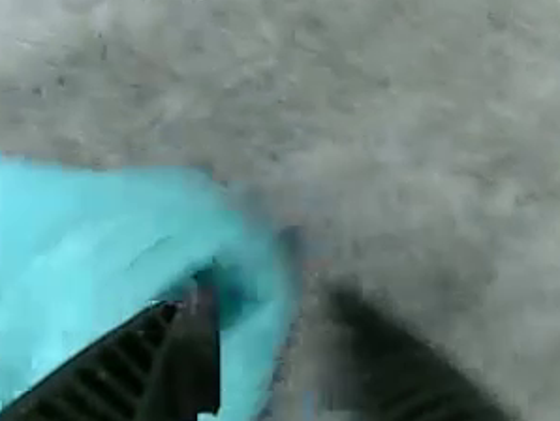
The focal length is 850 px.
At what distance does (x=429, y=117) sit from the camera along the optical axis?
24.4 centimetres

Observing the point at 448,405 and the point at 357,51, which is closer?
the point at 448,405

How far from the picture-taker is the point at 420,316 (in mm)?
241

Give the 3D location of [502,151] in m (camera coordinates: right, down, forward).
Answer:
(0.063, -0.017, 0.244)

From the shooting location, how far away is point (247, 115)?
243 mm

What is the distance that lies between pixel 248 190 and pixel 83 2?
73 millimetres

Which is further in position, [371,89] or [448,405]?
[371,89]

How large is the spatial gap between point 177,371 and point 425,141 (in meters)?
0.143

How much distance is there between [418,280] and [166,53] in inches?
3.79

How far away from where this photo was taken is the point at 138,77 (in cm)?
24.3

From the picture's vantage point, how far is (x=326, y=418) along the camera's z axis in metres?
0.240

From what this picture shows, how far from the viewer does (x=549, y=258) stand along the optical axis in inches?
9.57

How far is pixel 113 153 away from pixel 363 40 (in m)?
0.079

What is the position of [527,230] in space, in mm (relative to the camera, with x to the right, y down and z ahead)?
(69, 5, 243)

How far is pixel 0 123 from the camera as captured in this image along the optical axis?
241 millimetres

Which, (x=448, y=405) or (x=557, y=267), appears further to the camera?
(x=557, y=267)

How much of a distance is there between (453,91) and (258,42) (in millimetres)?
58

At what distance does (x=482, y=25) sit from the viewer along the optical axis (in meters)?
0.246

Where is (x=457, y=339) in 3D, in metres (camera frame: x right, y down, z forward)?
(0.049, 0.036, 0.241)

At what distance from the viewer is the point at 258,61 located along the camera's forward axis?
24.4 cm
